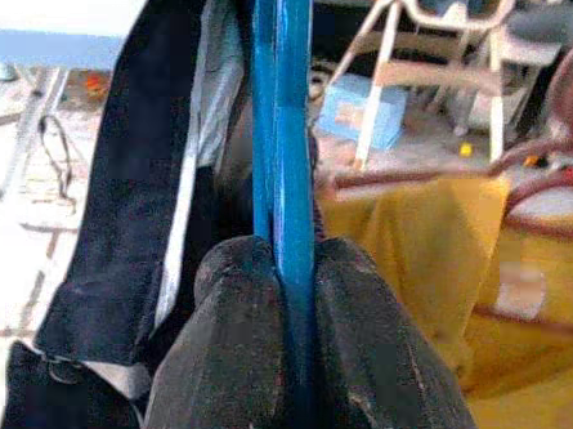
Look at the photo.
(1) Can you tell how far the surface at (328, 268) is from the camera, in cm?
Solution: 8.1
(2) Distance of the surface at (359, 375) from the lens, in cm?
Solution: 6.1
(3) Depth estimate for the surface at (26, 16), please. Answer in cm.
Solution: 58.2
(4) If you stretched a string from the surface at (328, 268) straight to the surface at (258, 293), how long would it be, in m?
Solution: 0.013
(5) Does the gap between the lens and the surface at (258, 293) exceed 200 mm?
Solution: no
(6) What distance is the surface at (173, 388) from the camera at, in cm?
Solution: 6.0
